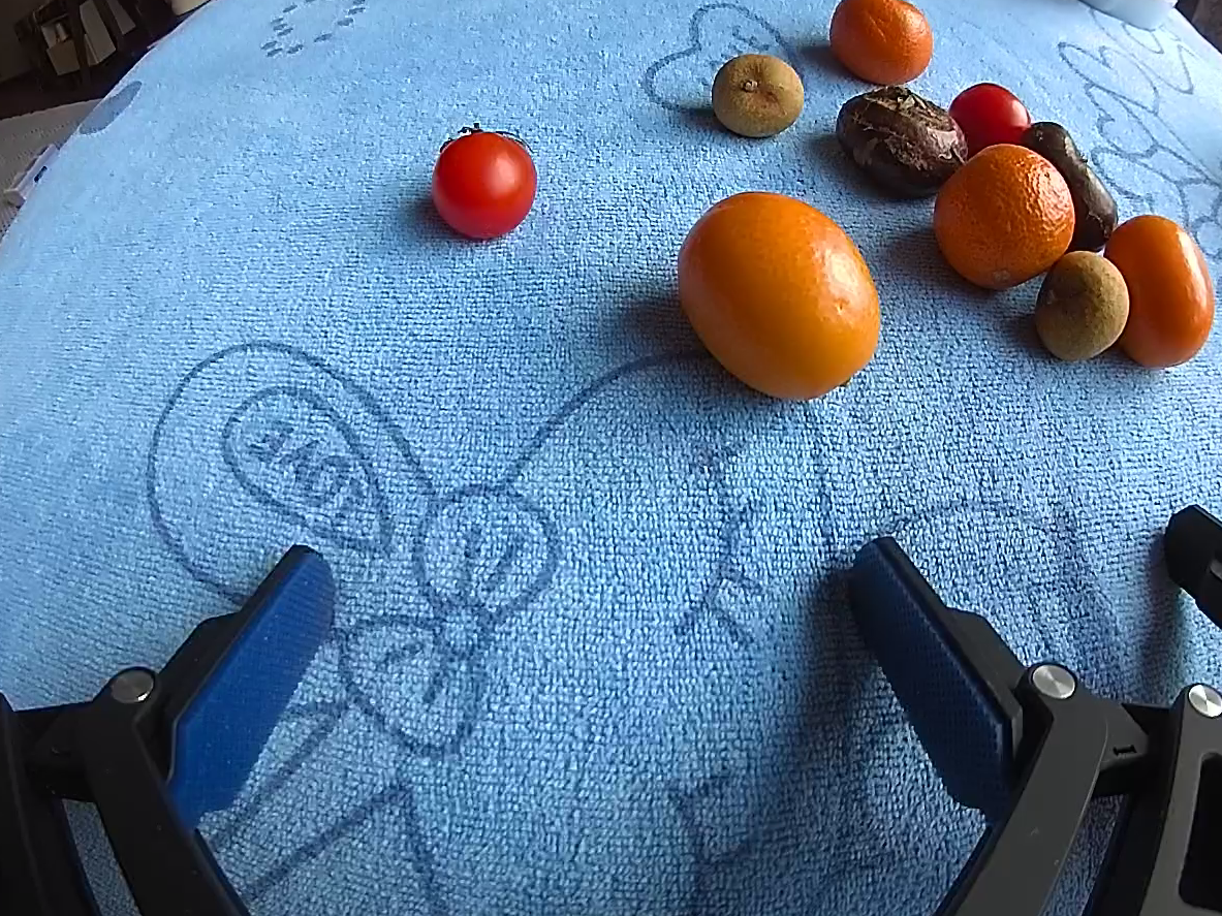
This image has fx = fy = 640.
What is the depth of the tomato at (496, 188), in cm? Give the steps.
Real size ~ 2.6 cm
Endpoints: (433, 175), (535, 197)
Apparent size = sqrt((535 - 433)**2 + (197 - 175)**2) = 104 px
Distance = focal length * real size / apparent size = 640 * 2.6 / 104 = 16.0 cm
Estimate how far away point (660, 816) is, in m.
0.082
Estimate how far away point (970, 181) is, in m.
0.127
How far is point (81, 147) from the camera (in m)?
0.198
